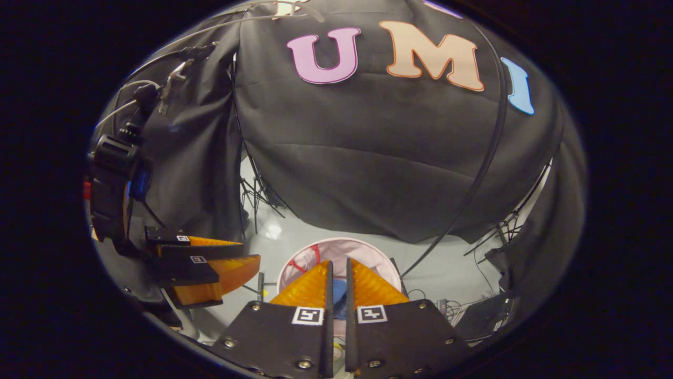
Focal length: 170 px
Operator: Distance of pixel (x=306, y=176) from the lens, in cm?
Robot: Maybe 77.9 centimeters.
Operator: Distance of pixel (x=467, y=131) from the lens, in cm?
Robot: Maybe 39.9 centimeters.
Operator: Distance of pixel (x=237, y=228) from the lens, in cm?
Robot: Maybe 90.1 centimeters.
